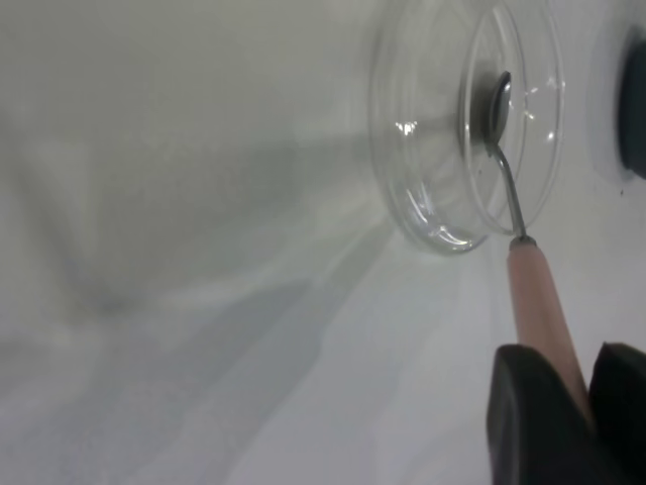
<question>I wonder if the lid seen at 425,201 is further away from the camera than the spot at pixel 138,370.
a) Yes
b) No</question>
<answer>a)</answer>
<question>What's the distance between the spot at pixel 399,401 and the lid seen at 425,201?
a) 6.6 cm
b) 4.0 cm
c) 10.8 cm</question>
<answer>a)</answer>
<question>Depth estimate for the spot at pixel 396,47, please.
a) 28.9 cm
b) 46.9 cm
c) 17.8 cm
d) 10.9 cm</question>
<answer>c)</answer>
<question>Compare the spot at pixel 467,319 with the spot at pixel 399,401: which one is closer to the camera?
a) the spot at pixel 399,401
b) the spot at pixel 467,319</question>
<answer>a)</answer>
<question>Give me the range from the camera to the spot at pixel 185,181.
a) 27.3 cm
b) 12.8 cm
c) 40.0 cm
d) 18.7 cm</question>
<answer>b)</answer>
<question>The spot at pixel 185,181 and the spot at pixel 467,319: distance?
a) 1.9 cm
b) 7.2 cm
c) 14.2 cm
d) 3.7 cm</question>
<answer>c)</answer>
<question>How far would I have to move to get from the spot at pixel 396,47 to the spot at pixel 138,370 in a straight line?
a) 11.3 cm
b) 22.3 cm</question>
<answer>a)</answer>
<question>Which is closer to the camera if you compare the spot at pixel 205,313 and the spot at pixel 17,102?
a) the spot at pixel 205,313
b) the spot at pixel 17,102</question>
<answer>b)</answer>
